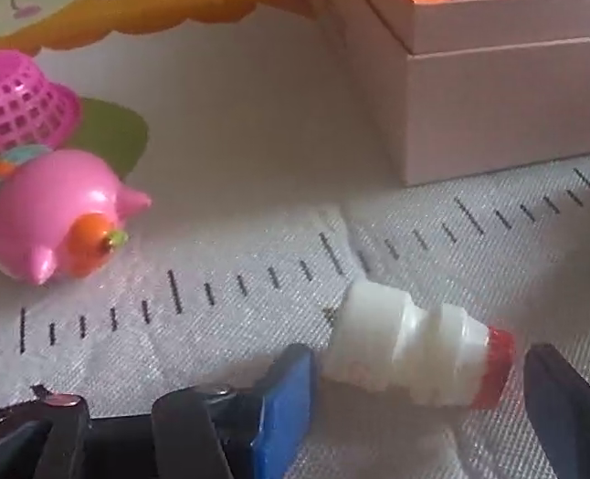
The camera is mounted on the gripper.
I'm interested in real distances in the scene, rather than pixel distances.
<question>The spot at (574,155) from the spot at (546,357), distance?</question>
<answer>I get 0.146 m.</answer>
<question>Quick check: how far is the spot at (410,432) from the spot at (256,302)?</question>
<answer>The distance is about 0.062 m.</answer>
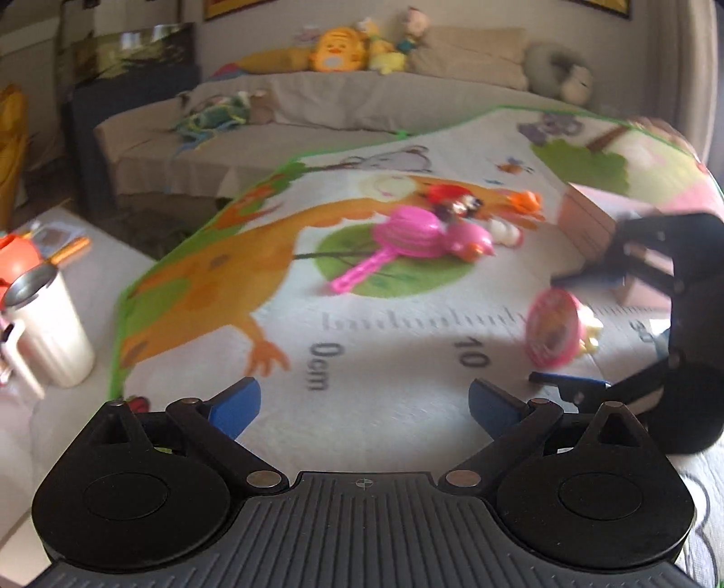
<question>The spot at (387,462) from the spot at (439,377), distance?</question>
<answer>I get 0.070 m.</answer>
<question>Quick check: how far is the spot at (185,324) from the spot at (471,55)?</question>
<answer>The distance is about 1.361 m.</answer>
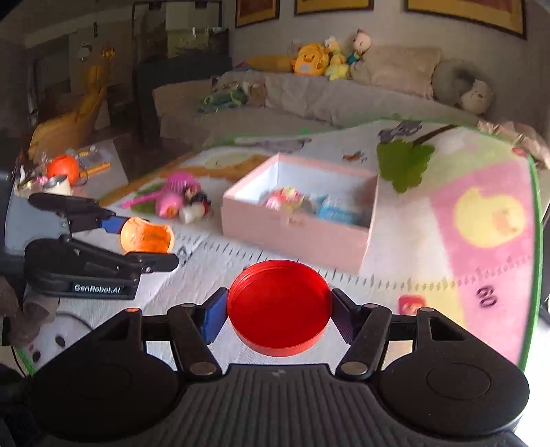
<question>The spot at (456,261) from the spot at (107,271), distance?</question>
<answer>I get 0.383 m.</answer>
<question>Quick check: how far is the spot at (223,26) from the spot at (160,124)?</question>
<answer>The distance is about 1.361 m.</answer>
